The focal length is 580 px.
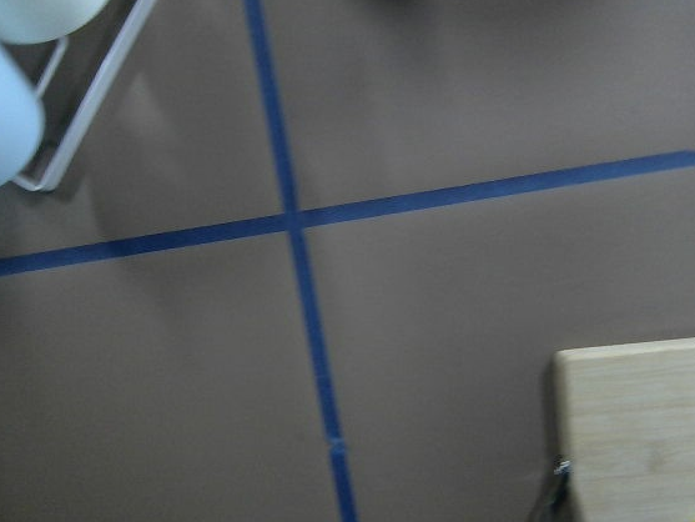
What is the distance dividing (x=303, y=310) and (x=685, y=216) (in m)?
0.230

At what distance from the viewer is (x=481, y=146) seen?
0.333 m

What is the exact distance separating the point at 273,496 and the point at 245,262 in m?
0.141

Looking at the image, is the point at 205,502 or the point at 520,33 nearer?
the point at 520,33

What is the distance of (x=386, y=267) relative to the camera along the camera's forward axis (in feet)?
1.109

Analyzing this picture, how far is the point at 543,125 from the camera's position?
33.2 cm

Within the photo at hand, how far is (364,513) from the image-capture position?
349 millimetres

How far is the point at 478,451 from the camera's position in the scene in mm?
345

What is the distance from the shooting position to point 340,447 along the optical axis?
0.346 metres

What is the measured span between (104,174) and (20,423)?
15.6 centimetres

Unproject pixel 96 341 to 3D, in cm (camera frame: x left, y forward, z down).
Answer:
(14.6, 34.2, 4.7)

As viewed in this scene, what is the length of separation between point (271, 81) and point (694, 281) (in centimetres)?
27.3

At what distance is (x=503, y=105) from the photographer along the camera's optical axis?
0.331 metres

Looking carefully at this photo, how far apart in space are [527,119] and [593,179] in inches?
2.05

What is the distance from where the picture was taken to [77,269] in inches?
13.37

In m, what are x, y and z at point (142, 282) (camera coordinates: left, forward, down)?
(0.118, 0.340, 0.013)

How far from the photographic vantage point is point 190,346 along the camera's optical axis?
34.2 cm

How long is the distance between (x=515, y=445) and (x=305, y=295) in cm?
15.5

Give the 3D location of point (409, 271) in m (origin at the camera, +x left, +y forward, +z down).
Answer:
(-0.037, 0.338, 0.006)
